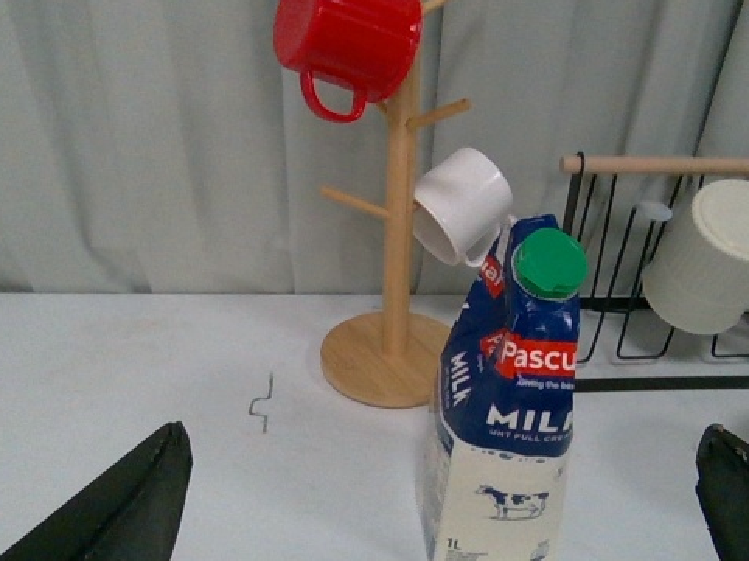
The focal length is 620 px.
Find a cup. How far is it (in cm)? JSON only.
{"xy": [347, 31], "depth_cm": 35.8}
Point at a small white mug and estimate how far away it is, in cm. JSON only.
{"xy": [734, 238], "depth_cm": 41.7}
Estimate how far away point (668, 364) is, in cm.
53.9
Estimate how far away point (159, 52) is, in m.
0.474
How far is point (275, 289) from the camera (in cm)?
63.0
